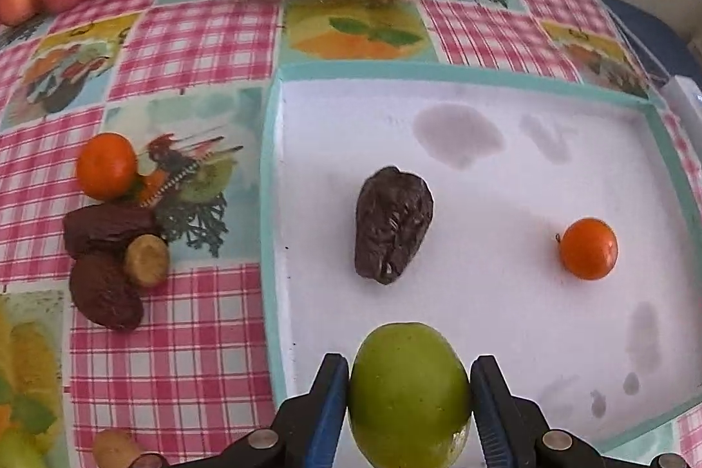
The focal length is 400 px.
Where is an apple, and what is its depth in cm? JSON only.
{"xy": [409, 403], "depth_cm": 10.1}
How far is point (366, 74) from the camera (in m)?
0.221
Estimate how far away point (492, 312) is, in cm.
21.0
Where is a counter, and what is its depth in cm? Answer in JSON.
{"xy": [192, 342], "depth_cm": 17.6}
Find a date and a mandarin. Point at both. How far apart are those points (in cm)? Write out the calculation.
Date: pixel (393, 234), depth ≈ 18.6 cm
Mandarin: pixel (588, 248), depth ≈ 20.5 cm
Gap in the image plane ≈ 10.9 cm
Depth gap = 20.5 − 18.6 = 1.9 cm
Total distance = √(gap in the image plane² + depth gap²) = √(10.9² + 1.9²) = 11.1 cm
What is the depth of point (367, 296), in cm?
19.8
